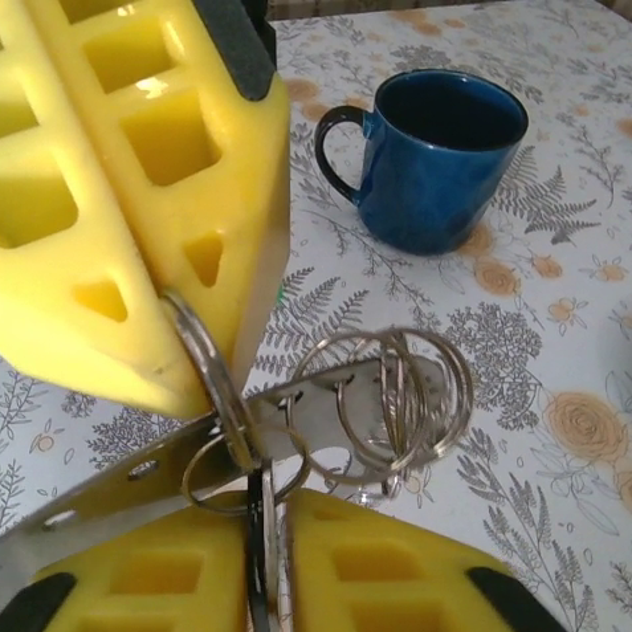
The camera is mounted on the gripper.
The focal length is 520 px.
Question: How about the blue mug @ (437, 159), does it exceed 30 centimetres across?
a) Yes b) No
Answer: b

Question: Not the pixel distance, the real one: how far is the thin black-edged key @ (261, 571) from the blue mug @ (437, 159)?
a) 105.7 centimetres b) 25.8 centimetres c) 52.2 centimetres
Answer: b

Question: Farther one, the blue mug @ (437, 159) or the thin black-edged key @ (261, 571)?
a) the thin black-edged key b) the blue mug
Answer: b

